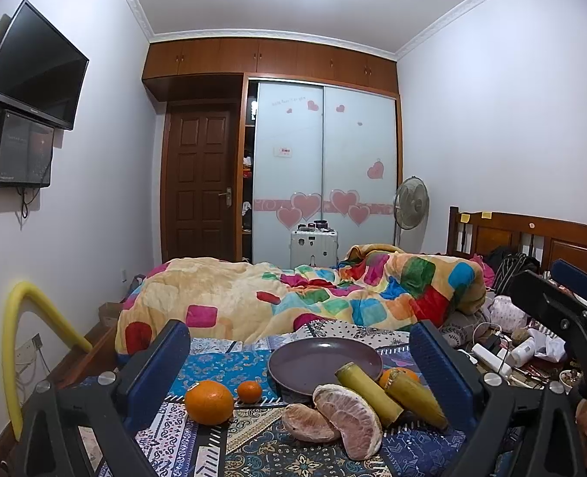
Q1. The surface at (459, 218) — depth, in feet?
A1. approx. 5.3 ft

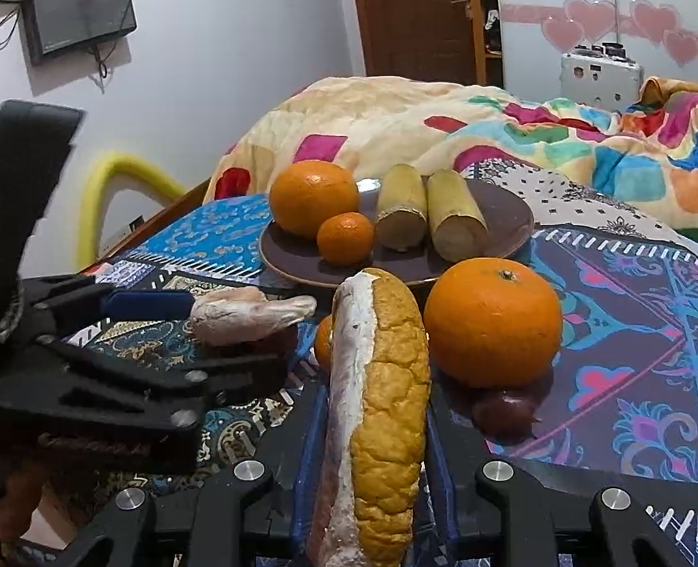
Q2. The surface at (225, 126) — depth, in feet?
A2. approx. 5.4 ft

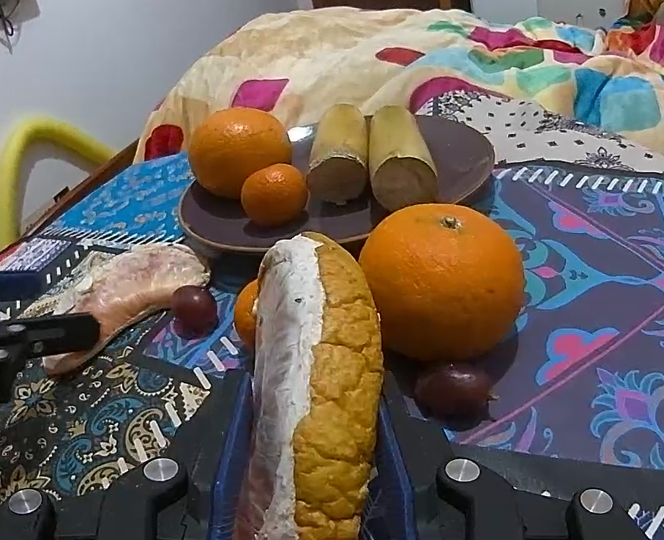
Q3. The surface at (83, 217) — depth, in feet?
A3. approx. 1.2 ft

